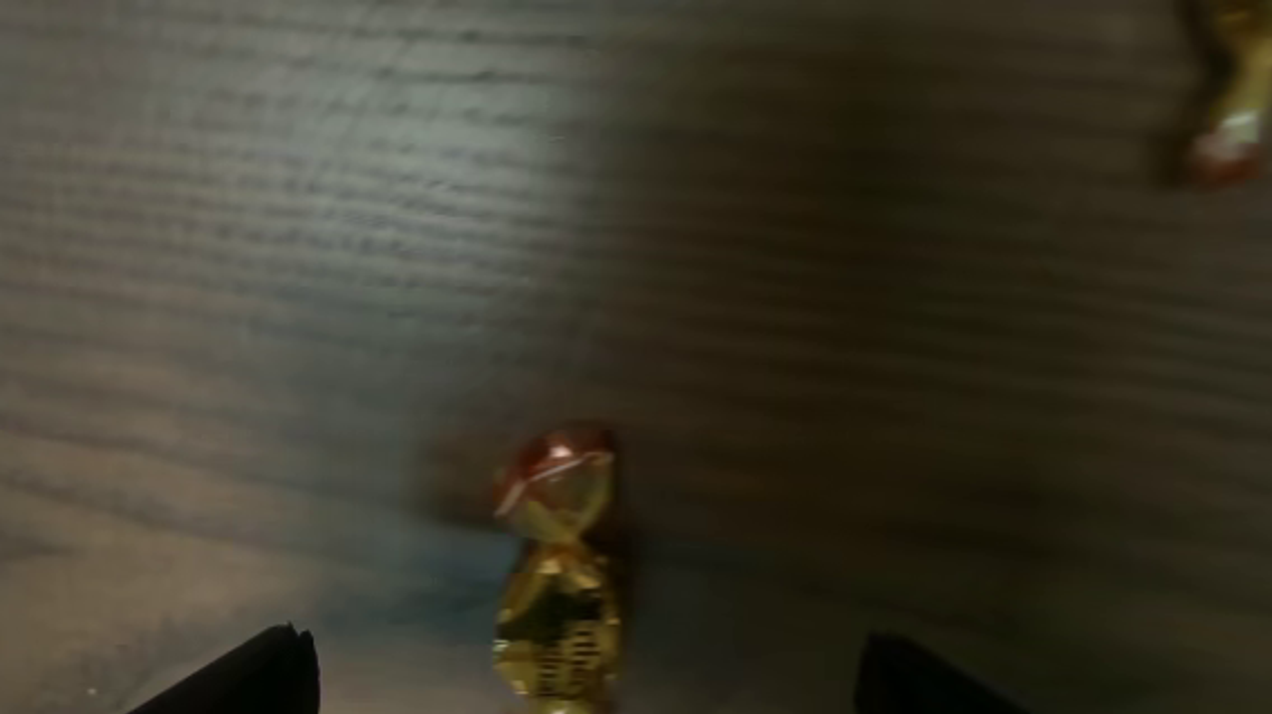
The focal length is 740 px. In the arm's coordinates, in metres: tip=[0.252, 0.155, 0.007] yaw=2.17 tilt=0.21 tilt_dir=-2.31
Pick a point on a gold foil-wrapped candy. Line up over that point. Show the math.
Gold foil-wrapped candy: at (558, 609)
Going straight down, the gripper lands at: (604, 577)
Offset right in the image ≈ -0.007 m
Offset up in the image ≈ -0.005 m
Image right, in the arm's axes = (cos(yaw), sin(yaw)) = (cos(2.17), sin(2.17)) = (-0.564, 0.826)
Image up, in the arm's axes = (-sin(yaw), cos(yaw)) = (-0.826, -0.564)
Move = offset right * image right + offset up * image up = -0.007 * (-0.564, 0.826) + (-0.005) * (-0.826, -0.564) = (0.008, -0.003) m
Goal = tip + move = (0.252, 0.155) + (0.008, -0.003) = (0.260, 0.152) m
Distance to move = sqrt(0.008^2 + (-0.003)^2) = 0.009 m
Already lined up (within 0.02 m)? 0.009 < 0.02, so yes
